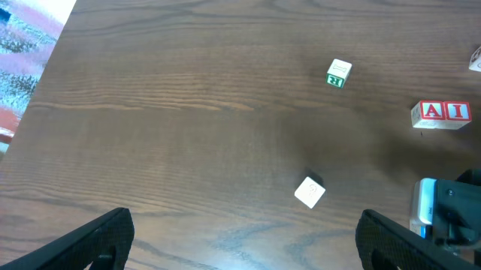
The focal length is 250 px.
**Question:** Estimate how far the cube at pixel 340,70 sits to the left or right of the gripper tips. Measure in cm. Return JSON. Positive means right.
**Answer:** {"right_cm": 15.4}

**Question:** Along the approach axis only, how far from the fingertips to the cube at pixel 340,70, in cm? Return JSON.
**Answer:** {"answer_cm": 32.2}

